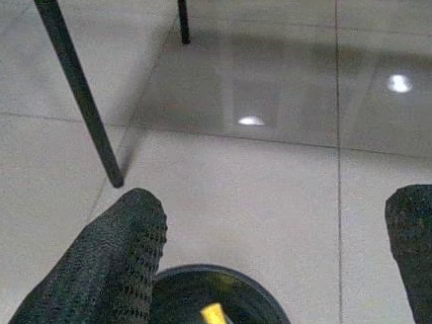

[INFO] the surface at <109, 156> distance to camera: 828 millimetres.
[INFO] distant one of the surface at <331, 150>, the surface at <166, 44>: The surface at <166, 44>.
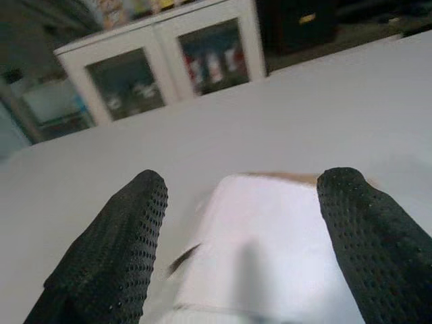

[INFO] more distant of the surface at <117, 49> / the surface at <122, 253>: The surface at <117, 49>.
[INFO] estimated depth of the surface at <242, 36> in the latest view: 984 millimetres.
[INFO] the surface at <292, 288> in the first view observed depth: 756 millimetres.
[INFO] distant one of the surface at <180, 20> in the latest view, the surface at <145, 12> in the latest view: The surface at <145, 12> in the latest view.
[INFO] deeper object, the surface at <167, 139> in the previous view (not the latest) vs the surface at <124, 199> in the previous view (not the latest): The surface at <167, 139> in the previous view (not the latest).
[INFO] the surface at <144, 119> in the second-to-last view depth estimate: 1030 millimetres.
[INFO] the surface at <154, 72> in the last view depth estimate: 1019 millimetres.
